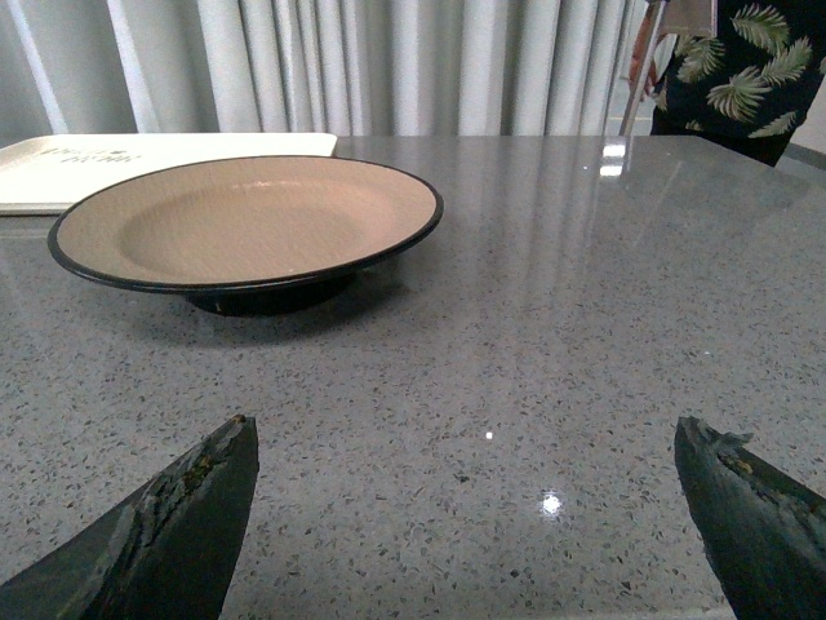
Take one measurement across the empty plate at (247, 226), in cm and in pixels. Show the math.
True span ≈ 20.4 cm
Opposite edges: (48, 236), (427, 236)
Span in the image = 427 − 48 = 379 px
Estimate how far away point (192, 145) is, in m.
0.64
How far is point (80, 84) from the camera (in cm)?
68.6
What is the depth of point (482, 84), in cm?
69.1
